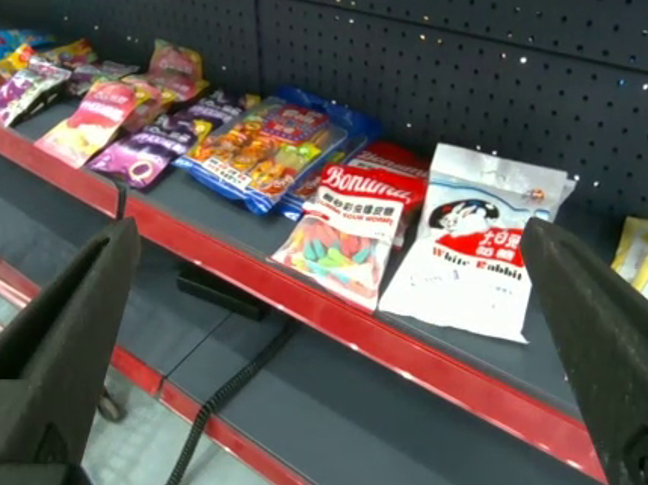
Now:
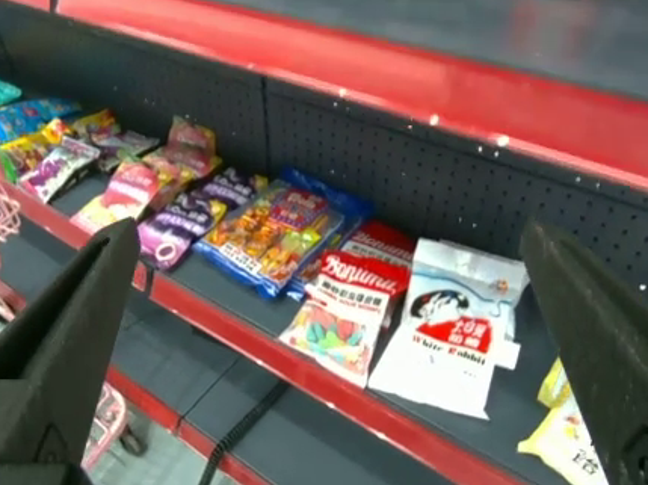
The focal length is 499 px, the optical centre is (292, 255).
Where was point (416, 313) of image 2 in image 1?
[436, 224]
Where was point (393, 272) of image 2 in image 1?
[407, 182]
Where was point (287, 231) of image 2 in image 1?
[282, 145]
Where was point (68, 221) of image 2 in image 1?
[33, 144]
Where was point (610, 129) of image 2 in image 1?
out of view
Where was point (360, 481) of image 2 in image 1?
[364, 445]
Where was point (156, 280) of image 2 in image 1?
[129, 201]
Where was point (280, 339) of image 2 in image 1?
[272, 258]
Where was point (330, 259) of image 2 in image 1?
[331, 171]
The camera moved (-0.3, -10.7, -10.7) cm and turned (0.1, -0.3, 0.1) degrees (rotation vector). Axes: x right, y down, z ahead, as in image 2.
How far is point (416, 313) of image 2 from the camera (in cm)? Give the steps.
Same point in image 1: (436, 224)
Lens distortion: small
Corrected for the turn = (436, 224) rotated by (-0.1, 0.3, -0.1) degrees = (439, 225)
Parallax in y = 225 - 313 = -88 px
Pixels from centre = 225 - 255 = -30 px
Depth = (focal length * move down - pixels from centre * move ahead) / parallax = (499 * (-10.7) - (-30) * (-10.7)) / (-88) = (-5339.3 - 321) / (-88) = -5660.3 / (-88) = 64.3 cm
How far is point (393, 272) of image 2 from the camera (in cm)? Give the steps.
Same point in image 1: (407, 182)
Lens distortion: small
Corrected for the turn = (407, 182) rotated by (-0.1, 0.3, -0.1) degrees = (410, 183)
Parallax in y = 183 - 272 = -89 px
Pixels from centre = 183 - 255 = -72 px
Depth = (focal length * move down - pixels from centre * move ahead) / parallax = (499 * (-10.7) - (-72) * (-10.7)) / (-89) = (-5339.3 - 770.4) / (-89) = -6109.7 / (-89) = 68.6 cm
